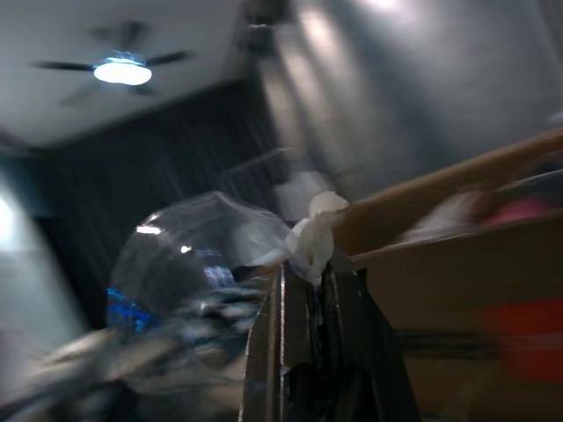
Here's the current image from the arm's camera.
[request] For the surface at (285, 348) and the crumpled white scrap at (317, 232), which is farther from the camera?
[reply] The crumpled white scrap at (317, 232).
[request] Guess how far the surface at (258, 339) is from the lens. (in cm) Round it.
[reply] 7 cm.
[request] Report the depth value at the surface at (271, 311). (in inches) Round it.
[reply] 3 in.
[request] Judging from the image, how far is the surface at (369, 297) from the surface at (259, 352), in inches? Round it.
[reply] 1 in.
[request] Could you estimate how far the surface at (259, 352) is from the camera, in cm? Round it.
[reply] 7 cm.
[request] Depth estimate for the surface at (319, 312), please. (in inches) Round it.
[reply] 3 in.
